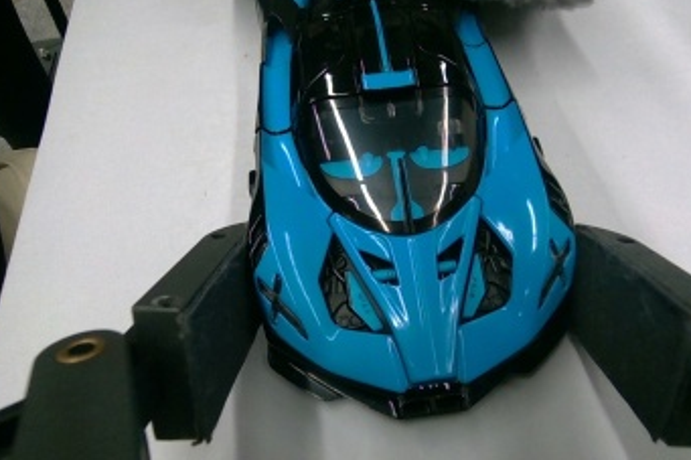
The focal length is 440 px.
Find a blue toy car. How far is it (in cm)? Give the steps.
Pixel: (410, 223)
Endpoints: (251, 191), (565, 201)
Span in pixels = sqrt((565 - 251)^2 + (201 - 191)^2) = 314 px
Actual span ≈ 6.2 cm
Depth = focal length * actual span / span in pixels = 440 * 6.2 / 314 = 8.7 cm
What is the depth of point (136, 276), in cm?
11.5
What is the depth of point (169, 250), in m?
0.119
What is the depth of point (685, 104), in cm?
13.8
